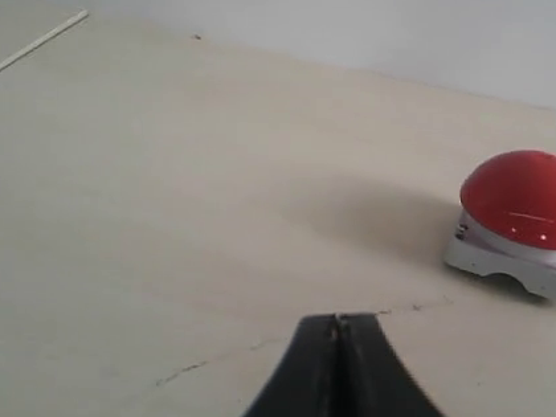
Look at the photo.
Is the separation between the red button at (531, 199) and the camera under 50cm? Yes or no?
Yes.
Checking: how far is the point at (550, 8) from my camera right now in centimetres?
About 60.3cm.
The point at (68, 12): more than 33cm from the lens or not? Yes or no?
Yes.
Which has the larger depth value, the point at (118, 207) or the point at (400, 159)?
The point at (400, 159).
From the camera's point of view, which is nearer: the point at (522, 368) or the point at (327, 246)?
The point at (522, 368).
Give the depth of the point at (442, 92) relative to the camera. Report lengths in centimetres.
About 66.4cm.
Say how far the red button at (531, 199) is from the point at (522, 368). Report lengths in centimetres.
About 10.3cm.
